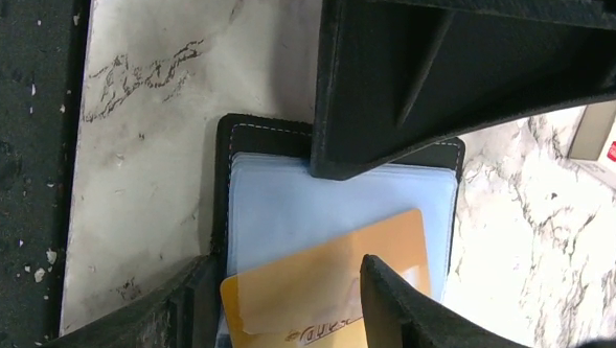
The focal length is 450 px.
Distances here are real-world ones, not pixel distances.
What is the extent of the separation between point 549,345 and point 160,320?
0.744 feet

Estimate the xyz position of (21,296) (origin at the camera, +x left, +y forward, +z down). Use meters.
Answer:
(0.084, 0.129, 0.036)

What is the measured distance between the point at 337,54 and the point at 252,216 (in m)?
0.064

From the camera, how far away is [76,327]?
0.445 feet

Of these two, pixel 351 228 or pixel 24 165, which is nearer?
pixel 24 165

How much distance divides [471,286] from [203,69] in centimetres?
15.0

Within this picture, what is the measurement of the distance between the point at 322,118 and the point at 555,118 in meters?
0.144

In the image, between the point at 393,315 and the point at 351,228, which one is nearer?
the point at 393,315

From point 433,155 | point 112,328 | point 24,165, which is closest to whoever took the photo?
point 112,328

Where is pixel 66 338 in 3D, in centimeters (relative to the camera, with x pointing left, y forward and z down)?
(4.4, 7.9, 3.0)

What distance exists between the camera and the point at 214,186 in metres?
0.149

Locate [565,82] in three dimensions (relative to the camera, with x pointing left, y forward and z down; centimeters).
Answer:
(-5.8, 10.4, -2.1)

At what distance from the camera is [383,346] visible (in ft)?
0.329

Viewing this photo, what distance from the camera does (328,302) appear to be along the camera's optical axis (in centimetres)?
16.0

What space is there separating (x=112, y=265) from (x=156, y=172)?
32 millimetres

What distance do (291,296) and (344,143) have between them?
0.057 m

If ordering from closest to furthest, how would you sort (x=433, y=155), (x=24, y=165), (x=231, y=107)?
(x=24, y=165), (x=231, y=107), (x=433, y=155)

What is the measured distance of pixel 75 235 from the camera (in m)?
0.133

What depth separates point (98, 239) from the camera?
0.446 feet

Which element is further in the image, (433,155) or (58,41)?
(433,155)

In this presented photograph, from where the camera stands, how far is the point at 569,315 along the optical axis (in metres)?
0.241

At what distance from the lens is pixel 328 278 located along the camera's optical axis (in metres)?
0.159

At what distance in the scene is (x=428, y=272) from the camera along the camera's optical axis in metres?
0.178
